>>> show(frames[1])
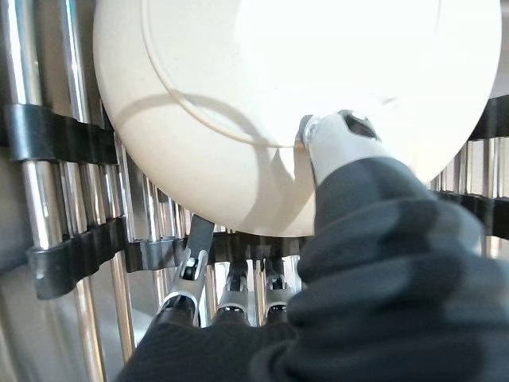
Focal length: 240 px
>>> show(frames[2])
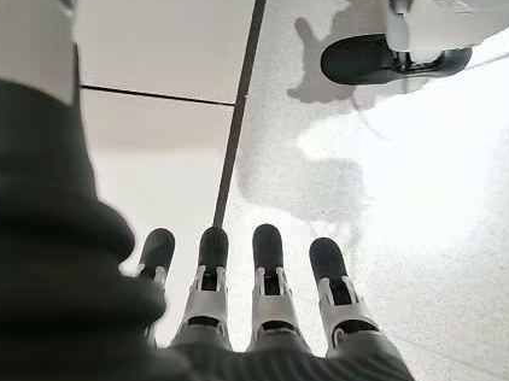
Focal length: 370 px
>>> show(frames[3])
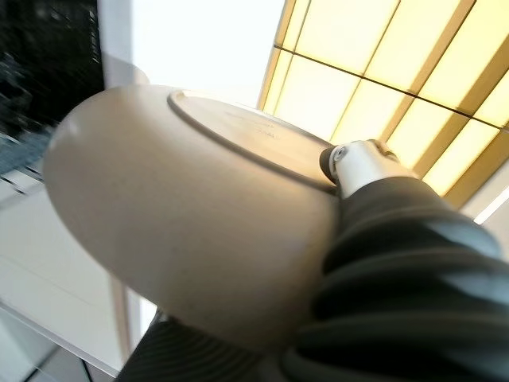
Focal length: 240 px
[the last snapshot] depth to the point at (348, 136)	815 millimetres
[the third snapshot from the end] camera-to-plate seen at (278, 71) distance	109 millimetres
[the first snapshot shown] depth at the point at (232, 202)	128 millimetres
